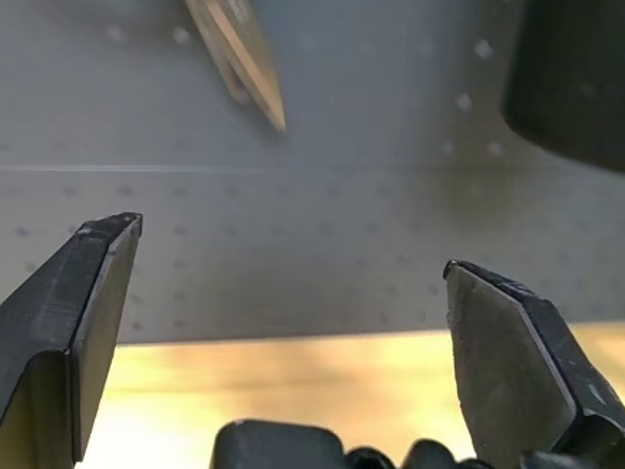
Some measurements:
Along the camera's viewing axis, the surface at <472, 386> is 0.114 meters out.
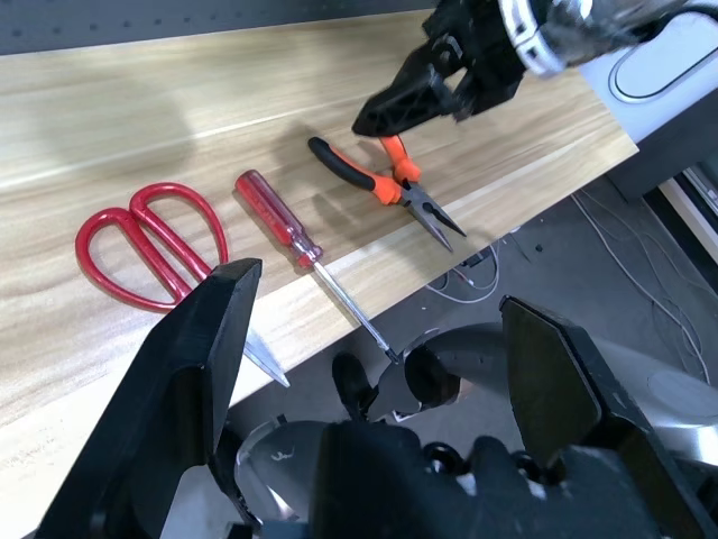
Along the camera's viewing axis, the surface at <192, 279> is 0.297 meters out.
